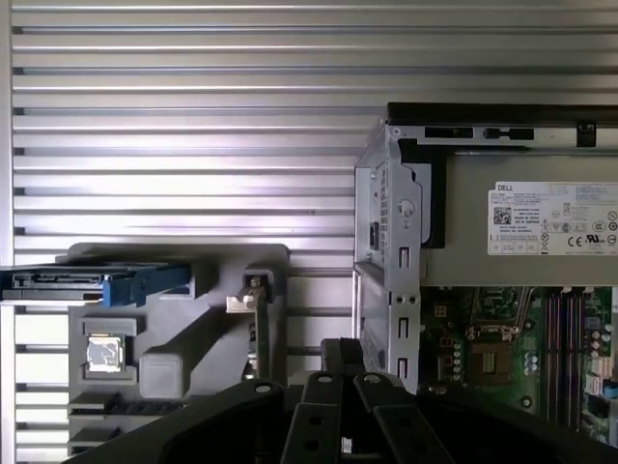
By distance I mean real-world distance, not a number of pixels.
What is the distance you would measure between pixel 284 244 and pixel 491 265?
204 mm

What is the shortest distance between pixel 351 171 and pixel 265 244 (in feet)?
0.360

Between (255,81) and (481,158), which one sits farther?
(255,81)

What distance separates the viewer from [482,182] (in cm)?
21.9

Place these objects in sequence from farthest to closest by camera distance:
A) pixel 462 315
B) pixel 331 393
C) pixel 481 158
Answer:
1. pixel 462 315
2. pixel 481 158
3. pixel 331 393

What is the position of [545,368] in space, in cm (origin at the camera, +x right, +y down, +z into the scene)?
(22.5, 12.6, 36.0)

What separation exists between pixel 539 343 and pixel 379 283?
0.760 feet

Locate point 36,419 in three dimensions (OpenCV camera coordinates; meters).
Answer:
(-0.279, 0.186, 0.385)

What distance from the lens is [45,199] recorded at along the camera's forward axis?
0.380 m

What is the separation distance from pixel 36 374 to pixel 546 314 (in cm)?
50.6

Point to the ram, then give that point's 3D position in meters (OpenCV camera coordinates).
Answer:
(126, 408), at (-0.178, 0.167, 0.366)

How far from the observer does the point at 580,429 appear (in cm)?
36.2

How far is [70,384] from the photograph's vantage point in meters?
0.376

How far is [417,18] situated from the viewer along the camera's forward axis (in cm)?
36.6

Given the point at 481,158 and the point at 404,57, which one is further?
the point at 404,57

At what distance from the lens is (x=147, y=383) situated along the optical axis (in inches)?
9.28

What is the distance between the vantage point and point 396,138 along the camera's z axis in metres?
0.208

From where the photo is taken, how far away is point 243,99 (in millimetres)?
373
